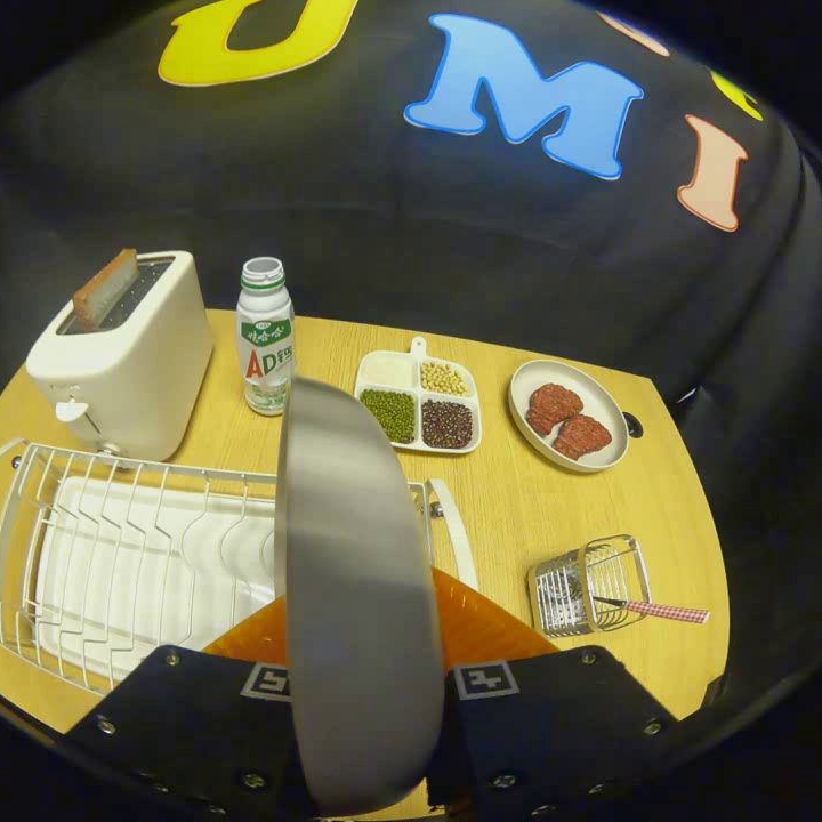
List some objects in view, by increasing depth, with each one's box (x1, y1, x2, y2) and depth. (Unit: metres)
- bread slice: [72, 249, 138, 331]; 0.234 m
- white toaster: [26, 251, 213, 461]; 0.244 m
- metal wire basket: [527, 534, 651, 637]; 0.251 m
- white divided tray: [29, 476, 274, 679]; 0.253 m
- white bottle: [235, 257, 296, 416]; 0.298 m
- brown meat patty: [554, 414, 612, 460]; 0.457 m
- white divided tray: [353, 337, 482, 454]; 0.477 m
- brown meat patty: [525, 384, 583, 436]; 0.486 m
- white bowl: [508, 360, 629, 473]; 0.516 m

